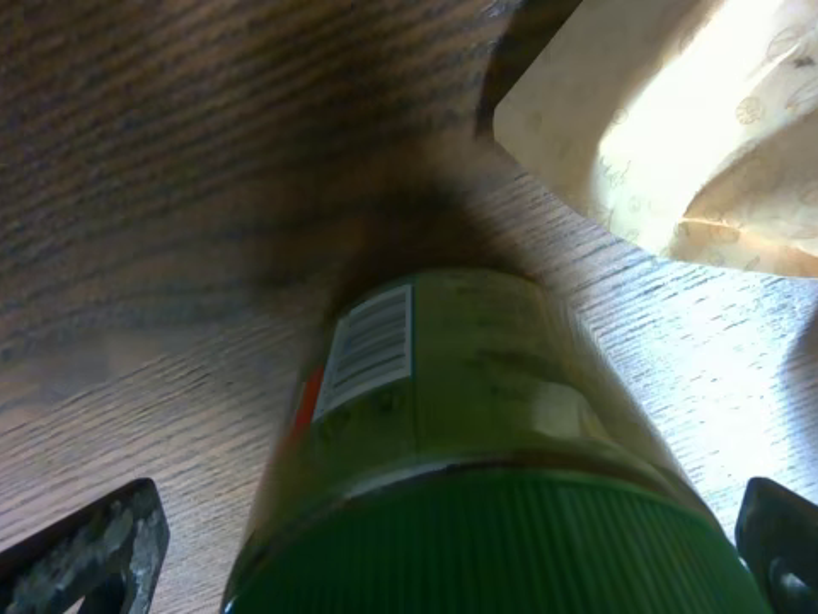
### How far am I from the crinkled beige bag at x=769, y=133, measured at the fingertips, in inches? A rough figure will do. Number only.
3

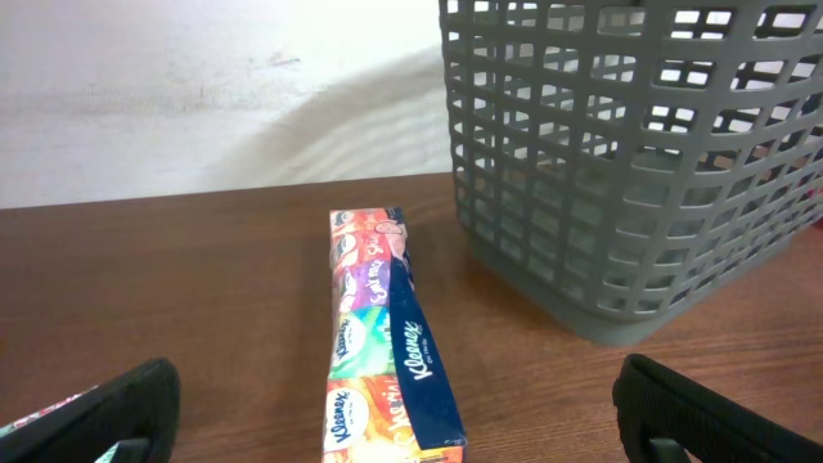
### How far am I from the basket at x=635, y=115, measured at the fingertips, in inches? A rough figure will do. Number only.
8

